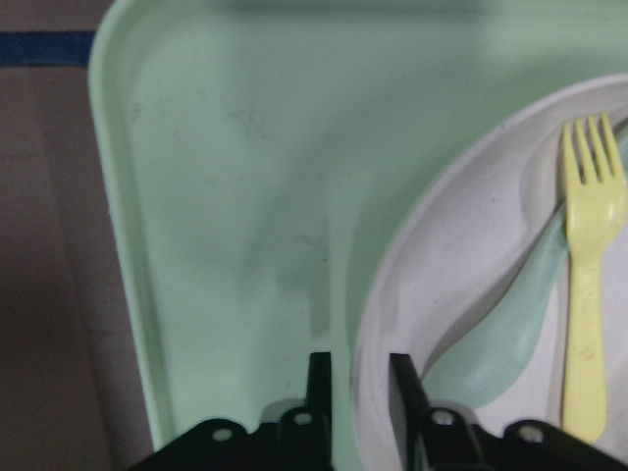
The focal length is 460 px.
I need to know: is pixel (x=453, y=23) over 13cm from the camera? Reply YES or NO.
YES

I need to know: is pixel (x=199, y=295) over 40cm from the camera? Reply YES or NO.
NO

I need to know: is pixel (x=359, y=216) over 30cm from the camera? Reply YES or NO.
NO

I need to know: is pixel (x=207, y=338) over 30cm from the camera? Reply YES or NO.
NO

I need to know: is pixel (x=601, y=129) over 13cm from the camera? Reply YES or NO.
YES

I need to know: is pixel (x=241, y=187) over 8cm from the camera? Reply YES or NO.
YES

